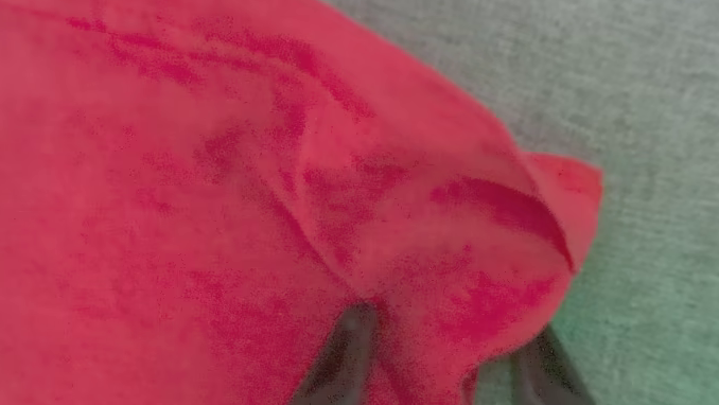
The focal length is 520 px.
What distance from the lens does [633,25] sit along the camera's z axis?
0.272ft

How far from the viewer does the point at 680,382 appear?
81 mm

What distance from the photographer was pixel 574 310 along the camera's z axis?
86mm

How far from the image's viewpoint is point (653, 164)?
8.2 cm

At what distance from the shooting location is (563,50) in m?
0.085

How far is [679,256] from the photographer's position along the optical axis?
81 mm

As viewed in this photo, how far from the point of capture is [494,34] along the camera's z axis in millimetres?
85

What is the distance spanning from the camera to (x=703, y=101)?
0.080 metres

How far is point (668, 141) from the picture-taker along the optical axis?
8.2 centimetres
